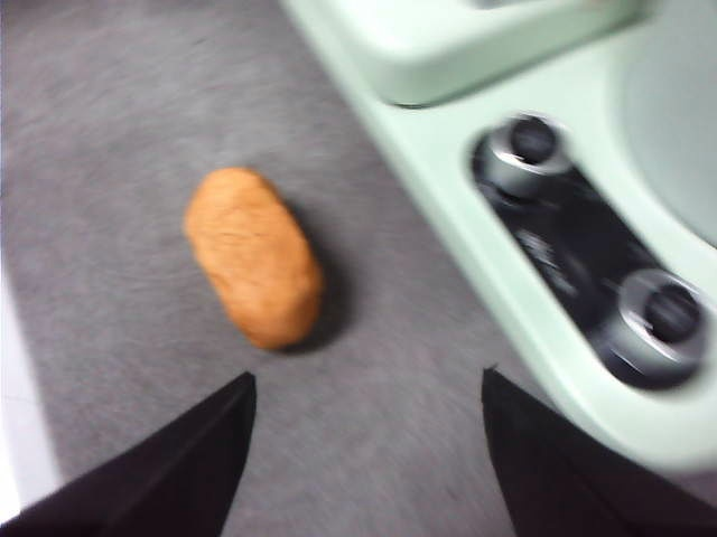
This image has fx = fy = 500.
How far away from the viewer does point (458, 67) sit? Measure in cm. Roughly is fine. 24 cm
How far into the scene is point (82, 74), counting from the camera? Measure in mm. 329 mm
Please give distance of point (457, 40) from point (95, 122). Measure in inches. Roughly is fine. 9 in
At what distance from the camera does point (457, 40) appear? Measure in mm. 227 mm
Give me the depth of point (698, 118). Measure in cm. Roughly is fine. 20 cm
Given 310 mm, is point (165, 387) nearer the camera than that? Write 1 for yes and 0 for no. 1
